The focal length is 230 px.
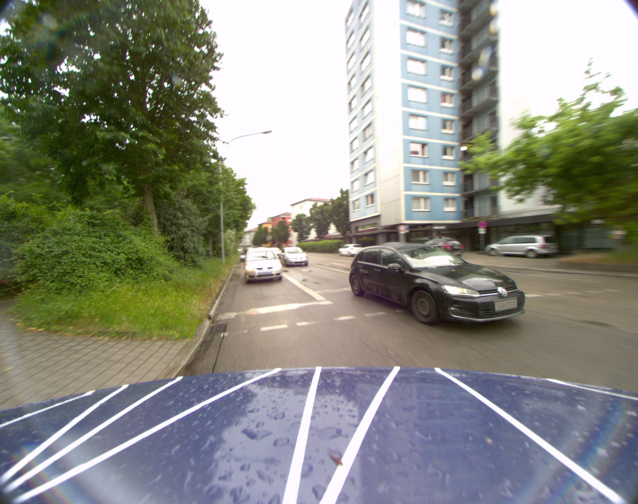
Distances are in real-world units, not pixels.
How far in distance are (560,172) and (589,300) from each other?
7.11m

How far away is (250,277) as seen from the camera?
9893 mm

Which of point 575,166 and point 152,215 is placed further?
point 575,166

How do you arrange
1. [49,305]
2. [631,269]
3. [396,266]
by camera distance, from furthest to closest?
[631,269] → [396,266] → [49,305]

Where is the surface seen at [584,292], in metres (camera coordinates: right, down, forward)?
(7.70, 1.16, 6.67)

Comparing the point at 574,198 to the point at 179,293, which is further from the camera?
the point at 574,198

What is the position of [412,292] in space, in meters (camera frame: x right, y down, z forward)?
(1.74, 0.75, 4.30)

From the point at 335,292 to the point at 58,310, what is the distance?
21.2 ft

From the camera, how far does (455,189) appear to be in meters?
24.6

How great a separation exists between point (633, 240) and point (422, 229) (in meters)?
15.0

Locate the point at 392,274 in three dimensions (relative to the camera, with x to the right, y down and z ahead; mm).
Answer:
(1610, 493, 5061)

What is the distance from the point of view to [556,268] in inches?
478

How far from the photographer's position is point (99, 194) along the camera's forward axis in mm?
8276

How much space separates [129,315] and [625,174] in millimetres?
19265

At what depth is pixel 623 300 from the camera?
18.5 feet

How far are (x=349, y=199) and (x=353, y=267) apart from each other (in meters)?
30.9

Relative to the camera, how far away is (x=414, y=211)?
75.9 ft

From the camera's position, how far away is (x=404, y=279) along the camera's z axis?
186 inches

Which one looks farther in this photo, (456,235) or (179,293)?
(456,235)

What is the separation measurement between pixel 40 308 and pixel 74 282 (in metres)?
0.66

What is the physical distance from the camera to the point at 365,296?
694 cm

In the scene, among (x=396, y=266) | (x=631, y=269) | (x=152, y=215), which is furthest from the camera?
(x=631, y=269)

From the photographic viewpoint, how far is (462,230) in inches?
991
